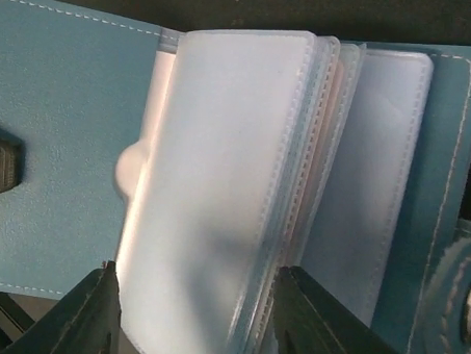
(1) Up or down from the gripper's aim in the wrist cam: how far to the translucent sleeves at [220, 167]?
Solution: Up 2.0 cm.
(2) Could you work out how far sideways the hand needs to shift to line up with the translucent sleeves at [220, 167]?
Solution: Right 0.6 cm.
(3) remaining gripper advance to the translucent sleeves at [220, 167]?
Solution: 2.4 cm.
